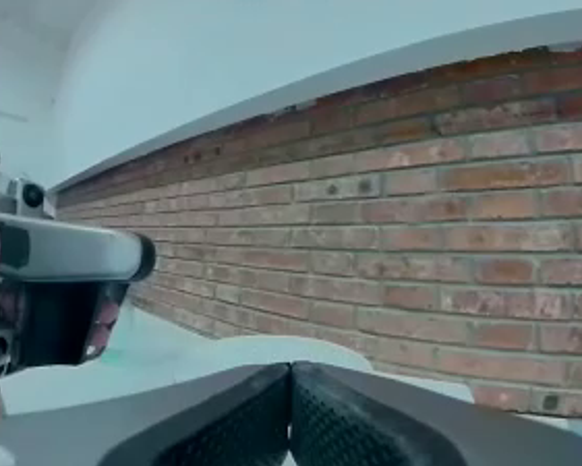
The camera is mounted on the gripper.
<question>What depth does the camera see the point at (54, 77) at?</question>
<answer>244.5cm or so.</answer>
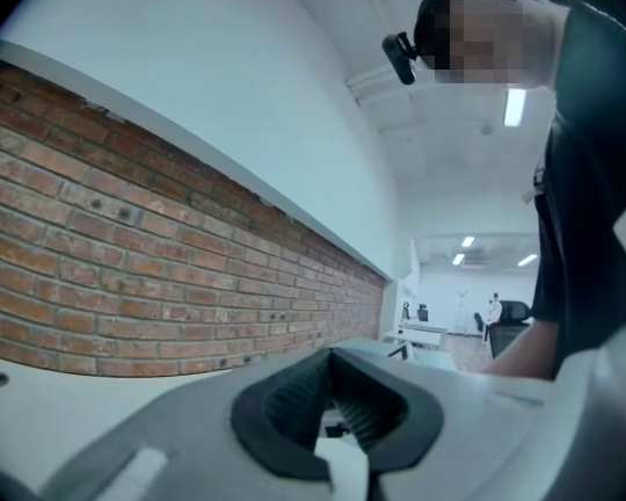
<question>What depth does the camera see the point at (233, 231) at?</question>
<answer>58.9cm or so.</answer>
